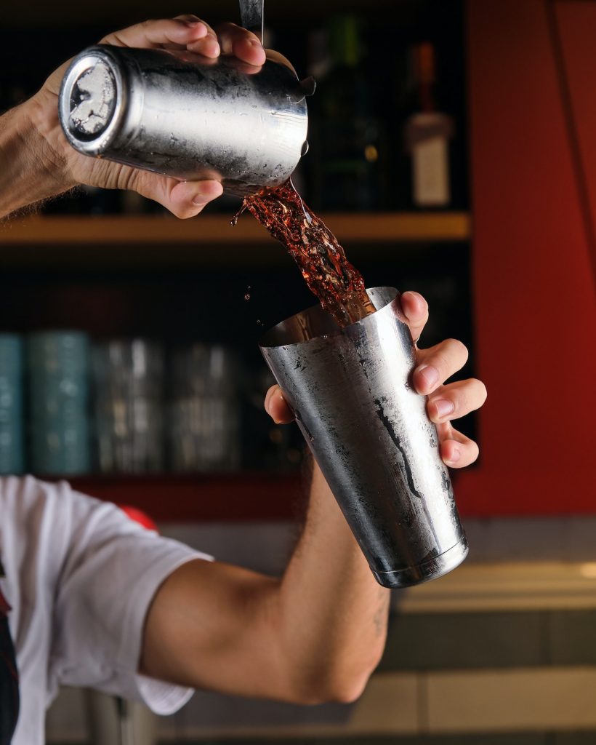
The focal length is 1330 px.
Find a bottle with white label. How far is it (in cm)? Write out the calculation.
Position in the image: (428, 137)
Endpoints: (421, 43), (432, 207)
Size in the image = √((432 - 421)² + (207 - 43)²) = 164 px
Physical size ≈ 25.1 cm
Depth = focal length × physical size / size in the image = 1330 × 25.1 / 164 = 203.6 cm
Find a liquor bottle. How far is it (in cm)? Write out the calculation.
Position in the image: (344, 126)
Endpoints: (340, 16), (349, 208)
Size in the image = √((349 - 340)² + (208 - 16)²) = 192 px
Physical size ≈ 30.1 cm
Depth = focal length × physical size / size in the image = 1330 × 30.1 / 192 = 208.5 cm
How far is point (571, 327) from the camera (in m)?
2.017
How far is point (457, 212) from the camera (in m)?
2.025
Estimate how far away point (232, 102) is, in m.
1.063
